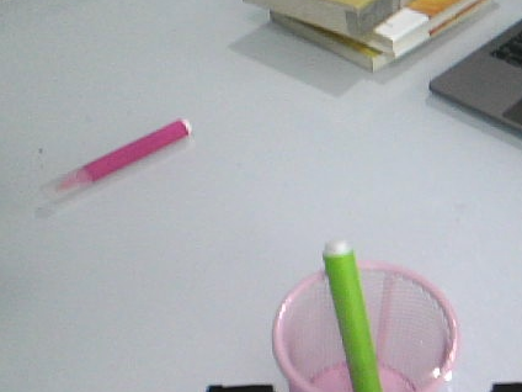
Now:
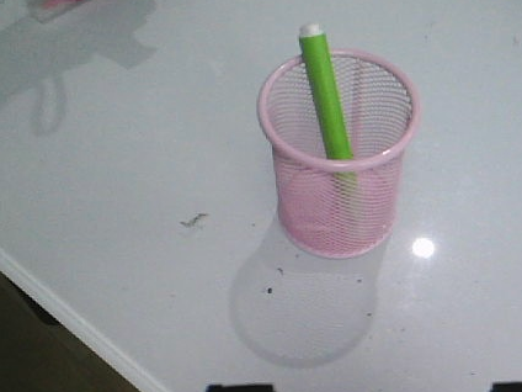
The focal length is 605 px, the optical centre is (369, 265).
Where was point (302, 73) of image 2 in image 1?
[325, 289]
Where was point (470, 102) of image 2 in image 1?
[508, 293]
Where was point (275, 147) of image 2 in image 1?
[292, 384]
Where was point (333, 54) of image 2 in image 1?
[361, 271]
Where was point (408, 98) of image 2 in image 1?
[445, 319]
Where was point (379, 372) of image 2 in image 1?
out of view
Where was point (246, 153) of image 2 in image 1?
[263, 349]
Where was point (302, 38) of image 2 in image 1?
[327, 257]
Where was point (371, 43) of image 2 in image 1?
[401, 225]
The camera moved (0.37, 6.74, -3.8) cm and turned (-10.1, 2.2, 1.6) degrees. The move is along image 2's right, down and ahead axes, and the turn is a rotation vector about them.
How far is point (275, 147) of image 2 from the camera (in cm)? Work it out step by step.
Match in image 1: (292, 384)
Lens distortion: small
Corrected for the turn = (292, 384) rotated by (10.1, -2.2, -1.6) degrees = (272, 279)
Shift in y = 279 - 147 = 132 px
Pixels from centre = 279 - 265 = 14 px
Depth = (focal length · move down - pixels from centre · move ahead) / shift = (605 · 6.74 - 14 · (-3.8)) / 132 = (4077.7 - (-53.2)) / 132 = 4130.9 / 132 = 31.3 cm
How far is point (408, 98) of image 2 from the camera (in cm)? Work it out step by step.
Match in image 1: (445, 319)
Lens distortion: small
Corrected for the turn = (445, 319) rotated by (10.1, -2.2, -1.6) degrees = (421, 210)
Shift in y = 210 - 98 = 112 px
Pixels from centre = 210 - 265 = -55 px
Depth = (focal length · move down - pixels from centre · move ahead) / shift = (605 · 6.74 - (-55) · (-3.8)) / 112 = (4077.7 - 209) / 112 = 3868.7 / 112 = 34.5 cm
